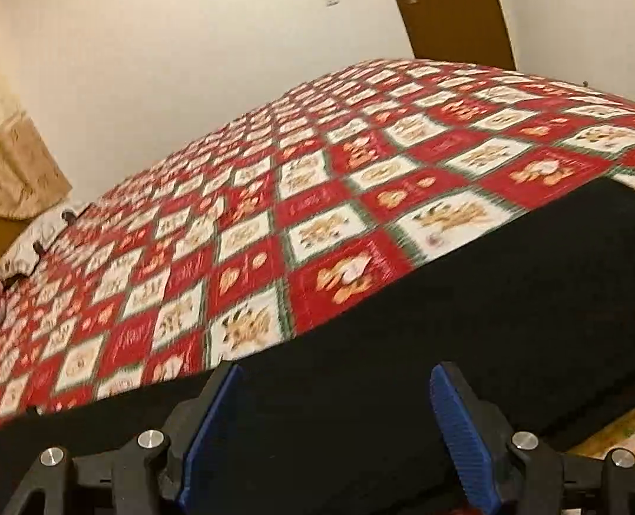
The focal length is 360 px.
Seen from the camera, the spot at pixel [62, 335] lies at a depth of 47 centimeters.
As the crow flies, the spot at pixel [62, 335] to the spot at pixel [588, 96] is 95 centimeters.
Relative to the camera, the spot at pixel [242, 80] sits at a depth of 219 centimeters.
Of the spot at pixel [130, 198] and the spot at pixel [548, 419], the lower depth value goes to the spot at pixel [548, 419].
